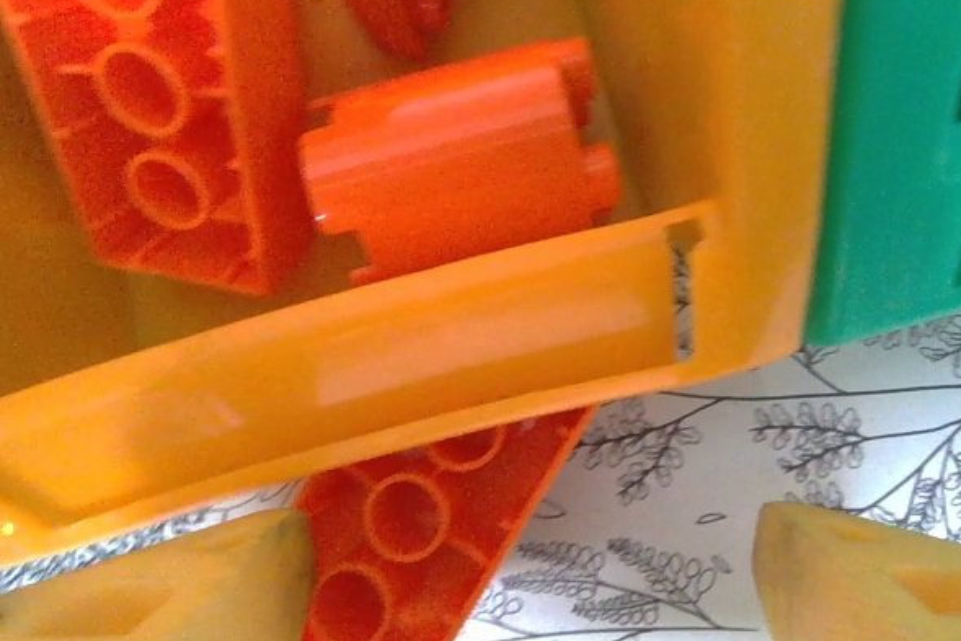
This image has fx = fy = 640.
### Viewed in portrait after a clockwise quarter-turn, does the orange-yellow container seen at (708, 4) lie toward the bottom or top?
Bottom

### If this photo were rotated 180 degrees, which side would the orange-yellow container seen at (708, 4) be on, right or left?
Left

